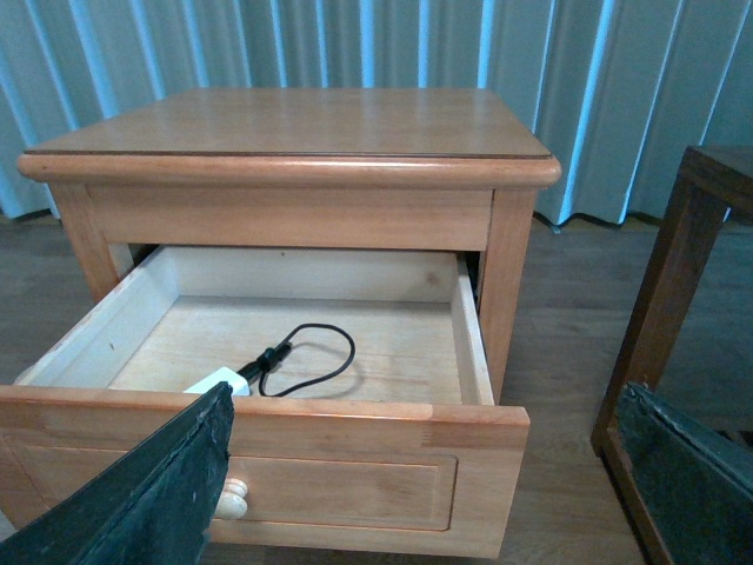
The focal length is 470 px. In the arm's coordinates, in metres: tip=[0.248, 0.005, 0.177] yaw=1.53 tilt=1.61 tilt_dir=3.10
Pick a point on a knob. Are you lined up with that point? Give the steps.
Knob: at (237, 500)
Where the gripper would land if lowered vertically: below the image
Gap right in the image ≈ -0.103 m
Gap up in the image ≈ 0.119 m
Image right, in the arm's axes = (cos(yaw), sin(yaw)) = (cos(1.53), sin(1.53)) = (0.041, 0.999)
Image up, in the arm's axes = (-sin(yaw), cos(yaw)) = (-0.999, 0.041)
Move = gap right × image right + gap up × image up = -0.103 × (0.041, 0.999) + 0.119 × (-0.999, 0.041) = (-0.123, -0.098) m
New position = tip + move = (0.248, 0.005) + (-0.123, -0.098) = (0.125, -0.093) m
Distance to move = √((-0.123)² + (-0.098)²) = 0.157 m
Lined up (within 0.02 m)? 0.157 ≥ 0.02, so no
